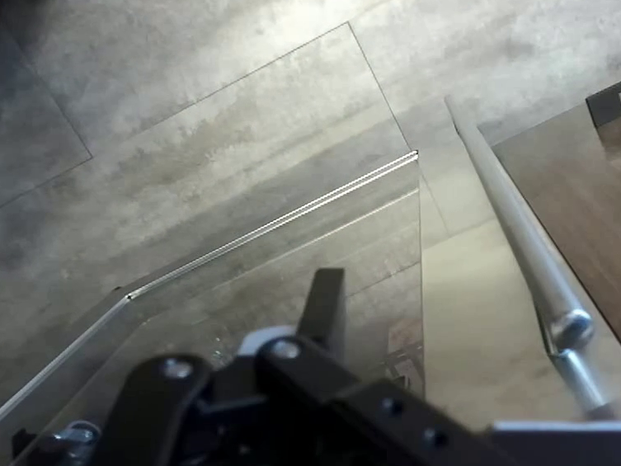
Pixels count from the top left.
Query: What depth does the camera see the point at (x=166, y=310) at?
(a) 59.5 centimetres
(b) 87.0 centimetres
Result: (b) 87.0 centimetres
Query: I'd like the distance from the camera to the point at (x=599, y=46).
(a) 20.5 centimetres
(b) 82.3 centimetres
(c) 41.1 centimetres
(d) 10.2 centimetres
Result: (b) 82.3 centimetres
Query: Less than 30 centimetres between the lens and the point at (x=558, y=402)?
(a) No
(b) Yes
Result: (b) Yes
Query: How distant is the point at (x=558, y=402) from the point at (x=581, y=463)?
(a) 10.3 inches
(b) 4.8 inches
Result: (b) 4.8 inches
